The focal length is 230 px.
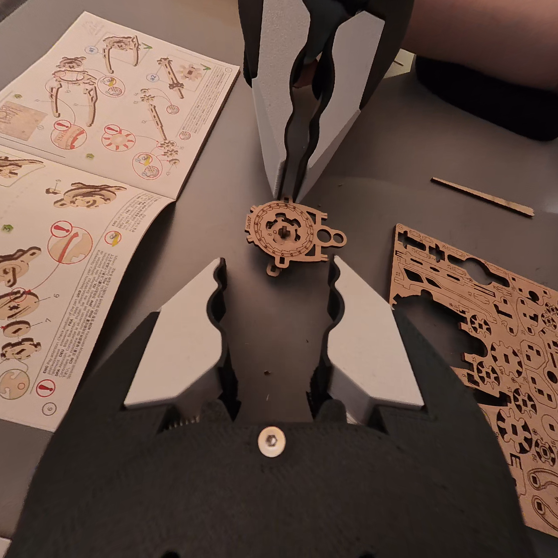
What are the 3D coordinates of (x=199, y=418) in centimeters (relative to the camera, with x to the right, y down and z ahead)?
(-2.4, 4.2, 7.0)

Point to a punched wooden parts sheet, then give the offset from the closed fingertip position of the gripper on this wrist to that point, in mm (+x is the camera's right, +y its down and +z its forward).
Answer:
[483, 332], offset (140, 51, 7)

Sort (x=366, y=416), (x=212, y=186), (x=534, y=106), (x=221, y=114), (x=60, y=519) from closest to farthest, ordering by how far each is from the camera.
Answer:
(x=60, y=519)
(x=366, y=416)
(x=212, y=186)
(x=221, y=114)
(x=534, y=106)

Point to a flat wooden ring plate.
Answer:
(258, 229)

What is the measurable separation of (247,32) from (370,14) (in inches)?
2.61

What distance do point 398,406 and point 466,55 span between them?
34.6 centimetres

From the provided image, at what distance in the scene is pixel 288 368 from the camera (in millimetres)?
147

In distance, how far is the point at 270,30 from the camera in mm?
120

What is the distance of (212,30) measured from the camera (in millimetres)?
229

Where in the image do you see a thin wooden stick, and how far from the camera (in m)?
[485,197], 0.216 m

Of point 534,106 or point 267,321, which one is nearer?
point 267,321

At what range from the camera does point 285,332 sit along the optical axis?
0.153 metres

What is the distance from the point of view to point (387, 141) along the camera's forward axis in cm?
22.2

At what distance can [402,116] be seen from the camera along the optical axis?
0.237 metres

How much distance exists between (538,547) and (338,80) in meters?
0.295

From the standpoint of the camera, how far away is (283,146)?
5.45 inches

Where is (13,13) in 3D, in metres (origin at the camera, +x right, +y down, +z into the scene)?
(-0.222, -0.221, 0.195)

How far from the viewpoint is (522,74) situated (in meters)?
0.242

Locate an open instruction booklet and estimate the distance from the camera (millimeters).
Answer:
(90, 150), 168 millimeters

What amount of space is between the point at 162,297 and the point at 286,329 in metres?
0.081

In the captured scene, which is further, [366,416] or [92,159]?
[92,159]
